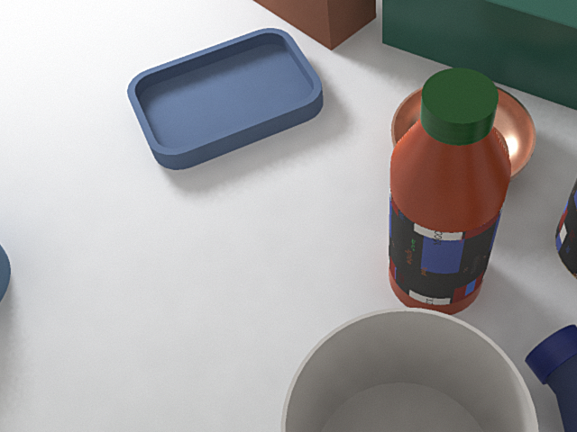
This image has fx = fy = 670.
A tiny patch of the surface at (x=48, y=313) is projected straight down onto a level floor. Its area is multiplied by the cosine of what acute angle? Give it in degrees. 0 degrees.
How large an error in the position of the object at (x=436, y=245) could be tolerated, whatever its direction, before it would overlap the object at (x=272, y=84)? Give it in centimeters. 11.6 centimetres.
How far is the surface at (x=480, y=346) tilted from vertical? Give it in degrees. 1 degree.
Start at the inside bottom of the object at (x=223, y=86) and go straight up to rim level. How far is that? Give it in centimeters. 1.0 centimetres.
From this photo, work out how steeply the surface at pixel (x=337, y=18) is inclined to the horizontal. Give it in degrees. 90 degrees.
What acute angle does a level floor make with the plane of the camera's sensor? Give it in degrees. 35 degrees.
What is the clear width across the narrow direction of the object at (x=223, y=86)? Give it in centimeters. 7.4 centimetres.
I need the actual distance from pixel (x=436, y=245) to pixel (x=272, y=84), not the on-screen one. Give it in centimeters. 21.3 centimetres.
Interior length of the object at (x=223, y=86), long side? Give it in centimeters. 11.1 centimetres.
